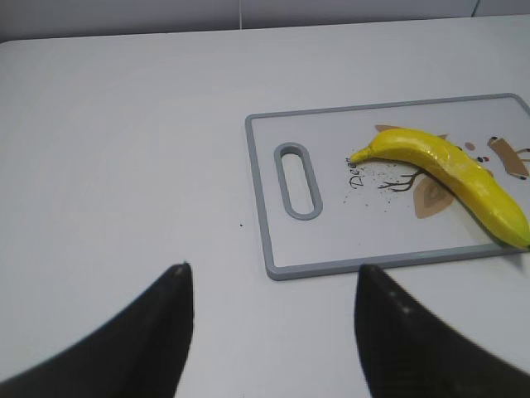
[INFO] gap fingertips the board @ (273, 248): 26.8 cm
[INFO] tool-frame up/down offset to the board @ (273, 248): down by 11.8 cm
